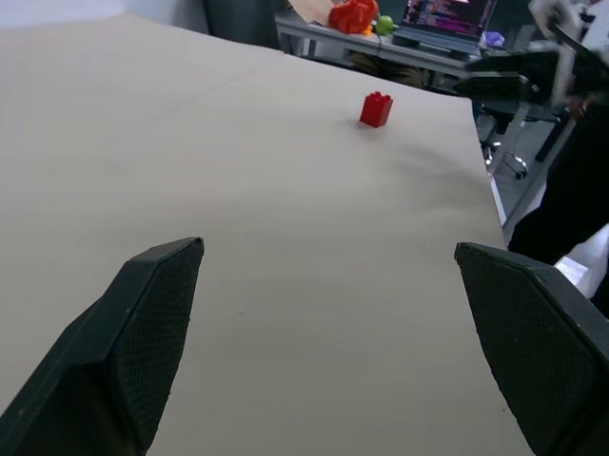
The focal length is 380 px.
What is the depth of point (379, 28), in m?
1.382
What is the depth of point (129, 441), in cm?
6.4
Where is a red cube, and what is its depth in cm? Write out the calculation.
Pixel: (375, 107)
Edges: (370, 125), (381, 94)
Apparent size = sqrt((381 - 370)^2 + (125 - 94)^2) = 33 px
Real size: about 4.5 cm
Depth = focal length * real size / apparent size = 380 * 4.5 / 33 = 51.8 cm
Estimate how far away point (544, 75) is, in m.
0.393
